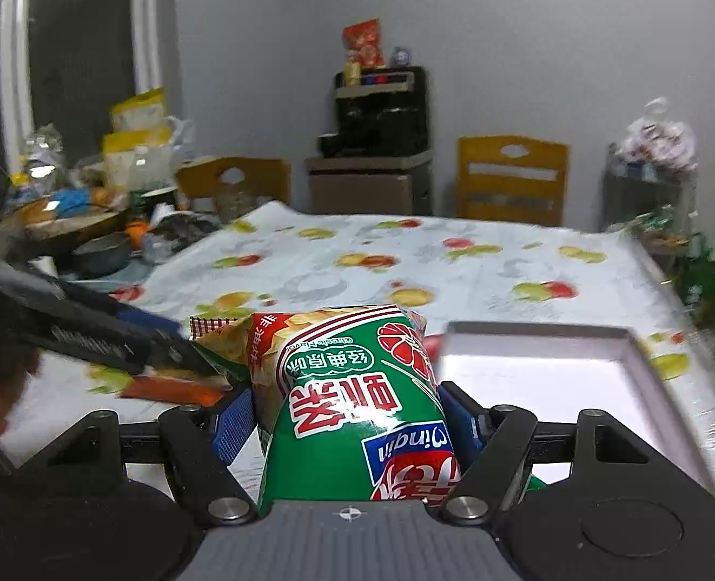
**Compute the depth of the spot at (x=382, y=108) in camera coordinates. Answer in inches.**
Looks like 58.2 in.

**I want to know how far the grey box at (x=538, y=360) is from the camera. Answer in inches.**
It's 14.0 in away.

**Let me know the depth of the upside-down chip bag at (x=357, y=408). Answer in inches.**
3.9 in.

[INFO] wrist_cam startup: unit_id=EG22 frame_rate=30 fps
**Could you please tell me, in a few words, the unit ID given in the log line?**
The unit ID is EG22.

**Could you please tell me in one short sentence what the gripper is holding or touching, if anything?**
The gripper is holding a green and red snack bag with its printing upside down.

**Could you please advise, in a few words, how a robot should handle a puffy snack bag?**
Grip gently to avoid crushing it.

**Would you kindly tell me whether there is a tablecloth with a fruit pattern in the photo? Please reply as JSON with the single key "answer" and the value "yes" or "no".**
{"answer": "yes"}

